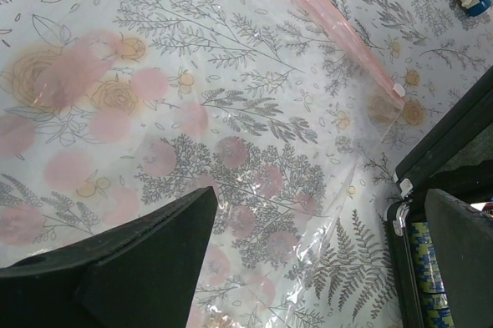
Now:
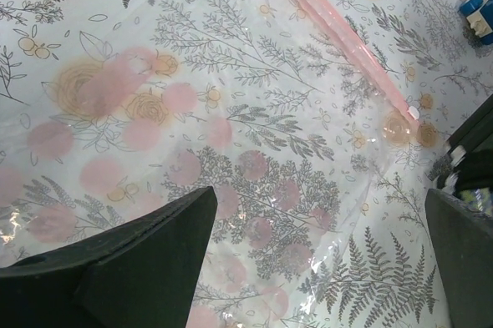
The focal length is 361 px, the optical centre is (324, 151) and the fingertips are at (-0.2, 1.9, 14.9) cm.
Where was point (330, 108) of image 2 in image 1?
[312, 88]
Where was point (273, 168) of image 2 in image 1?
[254, 154]
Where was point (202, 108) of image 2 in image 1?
[175, 94]
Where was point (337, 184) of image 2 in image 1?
[322, 168]
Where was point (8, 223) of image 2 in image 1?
out of view
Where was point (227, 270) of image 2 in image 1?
[211, 262]
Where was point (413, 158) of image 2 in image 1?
[400, 138]
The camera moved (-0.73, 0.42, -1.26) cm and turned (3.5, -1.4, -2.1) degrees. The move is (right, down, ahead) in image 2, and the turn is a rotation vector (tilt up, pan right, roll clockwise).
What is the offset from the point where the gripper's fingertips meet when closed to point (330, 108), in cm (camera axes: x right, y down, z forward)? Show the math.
In image 1: (312, 88)
Lens distortion: small
Corrected for the turn = (312, 88) rotated by (-3.5, 1.4, 2.1) degrees = (323, 110)
Shift in x = 323 - 330 = -7 px, too small to triangulate
Estimated depth: about 35.0 cm
Right of the camera = (x - centre x) * depth / focal length = (330 - 324) * 35.0 / 361 = 0.6 cm
Down from the camera = (y - centre y) * depth / focal length = (108 - 151) * 35.0 / 361 = -4.2 cm
From the fingertips = (right, down, depth) - fingertips = (0.6, -4.2, 35.0) - (-0.2, 1.9, 14.9) = (0.8, -6.1, 20.1) cm
Is that point where the fingertips would close? no
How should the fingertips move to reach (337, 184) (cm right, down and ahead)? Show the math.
In image 1: (322, 168)
Lens distortion: small
Corrected for the turn = (322, 168) rotated by (-3.5, 1.4, 2.1) degrees = (330, 190)
Shift in x = 330 - 337 = -7 px, too small to triangulate
Estimated depth: about 34.3 cm
Right of the camera = (x - centre x) * depth / focal length = (337 - 324) * 34.3 / 361 = 1.2 cm
Down from the camera = (y - centre y) * depth / focal length = (184 - 151) * 34.3 / 361 = 3.1 cm
From the fingertips = (right, down, depth) - fingertips = (1.2, 3.1, 34.3) - (-0.2, 1.9, 14.9) = (1.4, 1.2, 19.4) cm
Is that point where the fingertips would close? no
